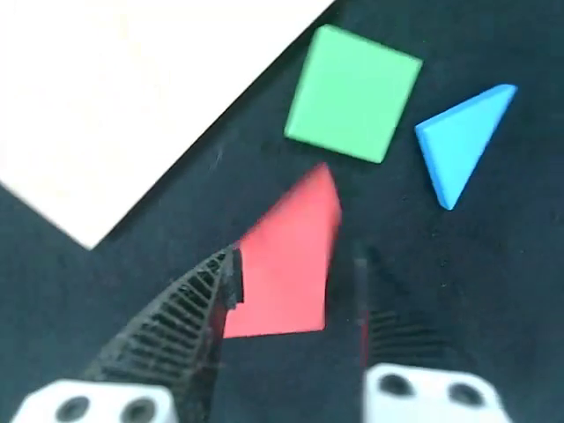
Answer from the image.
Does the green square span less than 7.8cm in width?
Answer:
yes
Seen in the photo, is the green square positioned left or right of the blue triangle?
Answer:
left
